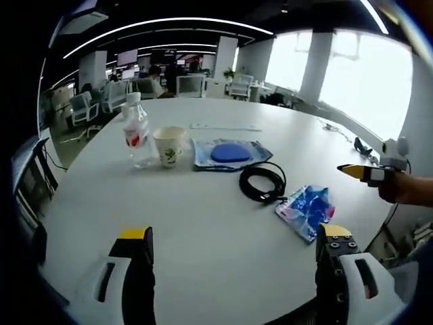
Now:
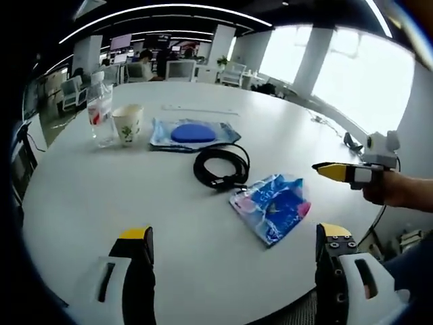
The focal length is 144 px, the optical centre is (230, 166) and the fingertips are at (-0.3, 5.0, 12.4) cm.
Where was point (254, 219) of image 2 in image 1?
[297, 224]
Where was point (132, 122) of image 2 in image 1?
[176, 145]
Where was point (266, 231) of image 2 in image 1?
[307, 232]
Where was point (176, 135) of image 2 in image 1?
[216, 156]
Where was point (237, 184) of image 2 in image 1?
[278, 197]
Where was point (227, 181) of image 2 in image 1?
[271, 195]
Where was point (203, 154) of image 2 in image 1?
[245, 172]
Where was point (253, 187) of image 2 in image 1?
[290, 198]
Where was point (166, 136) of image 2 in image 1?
[206, 157]
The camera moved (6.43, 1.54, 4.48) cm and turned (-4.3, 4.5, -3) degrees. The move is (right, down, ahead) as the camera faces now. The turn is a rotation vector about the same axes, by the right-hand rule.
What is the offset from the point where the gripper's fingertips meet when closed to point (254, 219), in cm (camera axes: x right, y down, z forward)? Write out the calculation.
In image 1: (297, 224)
Lens distortion: too large to triangulate
Depth ≈ 19.3 cm
Right of the camera ≈ 3.4 cm
Down from the camera ≈ 7.5 cm
Offset = (right, down, depth) − fingertips = (3.4, 7.5, 19.3) − (-0.3, 5.0, 12.4) = (3.7, 2.5, 6.9) cm
Is that point where the fingertips would close? no
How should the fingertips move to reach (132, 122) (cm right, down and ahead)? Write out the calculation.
In image 1: (176, 145)
Lens distortion: too large to triangulate
Depth ≈ 23.4 cm
Right of the camera ≈ -20.1 cm
Down from the camera ≈ -9.0 cm
Offset = (right, down, depth) − fingertips = (-20.1, -9.0, 23.4) − (-0.3, 5.0, 12.4) = (-19.8, -14.0, 11.0) cm
Is that point where the fingertips would close? no
